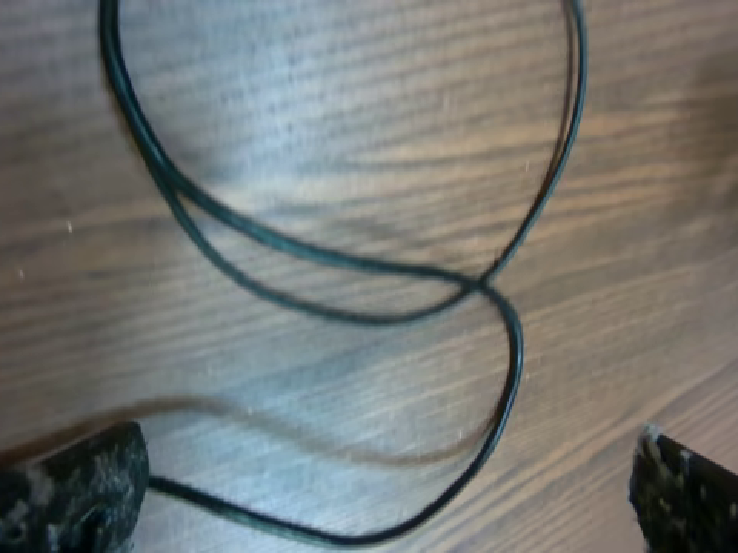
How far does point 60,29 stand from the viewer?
0.15 meters

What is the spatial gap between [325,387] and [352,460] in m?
0.04

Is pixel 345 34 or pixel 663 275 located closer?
pixel 345 34

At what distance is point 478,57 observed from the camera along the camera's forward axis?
0.624 feet

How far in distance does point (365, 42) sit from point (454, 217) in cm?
7.4

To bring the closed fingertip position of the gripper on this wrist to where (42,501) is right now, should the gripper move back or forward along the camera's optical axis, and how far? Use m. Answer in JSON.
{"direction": "back", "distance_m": 0.025}

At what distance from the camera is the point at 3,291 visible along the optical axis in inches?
6.12

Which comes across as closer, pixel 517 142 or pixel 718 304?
pixel 517 142

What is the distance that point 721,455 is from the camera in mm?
311

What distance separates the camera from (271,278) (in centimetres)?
18.3

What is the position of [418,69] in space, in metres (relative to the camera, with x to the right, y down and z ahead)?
(0.019, -0.076, 0.183)

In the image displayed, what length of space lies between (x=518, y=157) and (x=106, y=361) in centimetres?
17.3

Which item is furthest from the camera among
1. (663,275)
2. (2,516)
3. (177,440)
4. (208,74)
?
(663,275)

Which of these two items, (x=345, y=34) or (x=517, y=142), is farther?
(x=517, y=142)

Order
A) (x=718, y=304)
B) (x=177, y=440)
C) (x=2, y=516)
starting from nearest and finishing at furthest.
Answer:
(x=2, y=516)
(x=177, y=440)
(x=718, y=304)

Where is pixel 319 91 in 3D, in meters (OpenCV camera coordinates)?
(-0.017, -0.064, 0.173)

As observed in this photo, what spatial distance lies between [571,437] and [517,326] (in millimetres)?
81

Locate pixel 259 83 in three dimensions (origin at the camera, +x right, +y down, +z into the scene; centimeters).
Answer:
(-3.6, -6.3, 16.6)

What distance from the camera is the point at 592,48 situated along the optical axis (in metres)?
0.21

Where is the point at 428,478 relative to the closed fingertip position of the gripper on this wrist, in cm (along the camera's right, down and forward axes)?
(2.3, 6.0, 13.5)

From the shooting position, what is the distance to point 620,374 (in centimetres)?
26.0

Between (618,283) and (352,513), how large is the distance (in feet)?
0.55

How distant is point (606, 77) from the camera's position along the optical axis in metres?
0.21

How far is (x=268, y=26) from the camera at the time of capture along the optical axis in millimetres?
163

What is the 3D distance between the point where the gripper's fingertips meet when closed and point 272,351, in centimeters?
10.3

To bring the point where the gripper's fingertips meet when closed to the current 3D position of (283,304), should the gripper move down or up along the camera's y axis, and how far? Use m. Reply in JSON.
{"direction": "up", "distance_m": 0.023}

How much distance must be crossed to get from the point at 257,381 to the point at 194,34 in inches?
4.73
